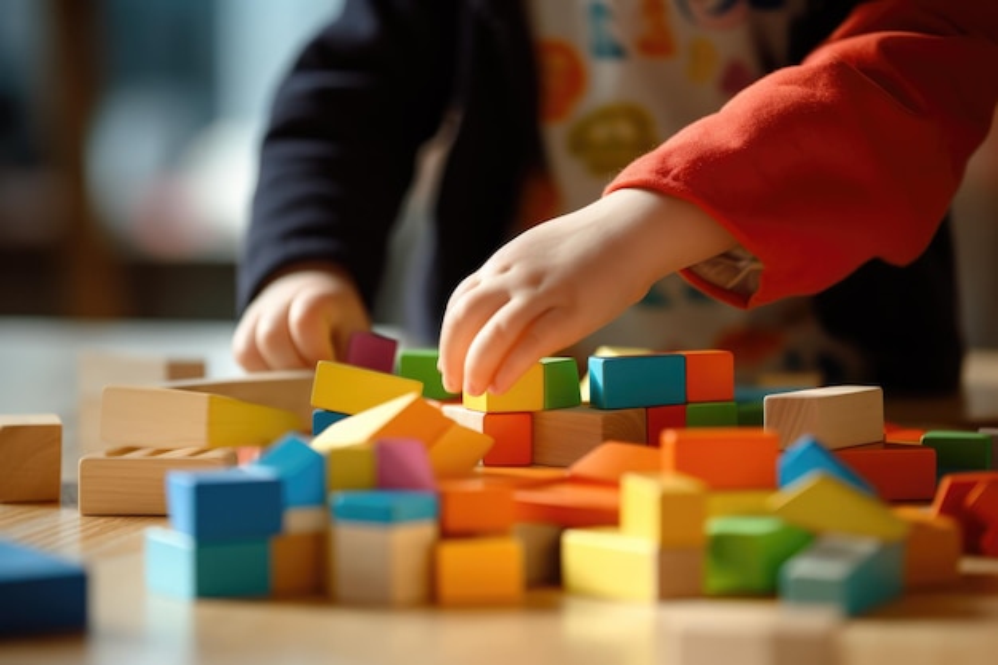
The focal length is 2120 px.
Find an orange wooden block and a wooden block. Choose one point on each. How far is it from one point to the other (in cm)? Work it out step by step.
Orange wooden block: at (722, 456), depth ~ 67.8 cm
Wooden block: at (187, 420), depth ~ 85.8 cm
Difference in the image plane ~ 19.8 cm
Depth difference = 85.8 - 67.8 = 18.0 cm
Total distance = sqrt(difference in the image plane**2 + depth difference**2) = sqrt(19.8**2 + 18.0**2) = 26.8 cm
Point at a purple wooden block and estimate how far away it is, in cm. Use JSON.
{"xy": [404, 464], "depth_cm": 67.3}
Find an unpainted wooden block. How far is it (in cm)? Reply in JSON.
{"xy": [139, 477], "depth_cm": 79.4}
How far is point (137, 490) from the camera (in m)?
0.793
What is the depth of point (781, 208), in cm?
87.3
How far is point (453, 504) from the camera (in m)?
0.658
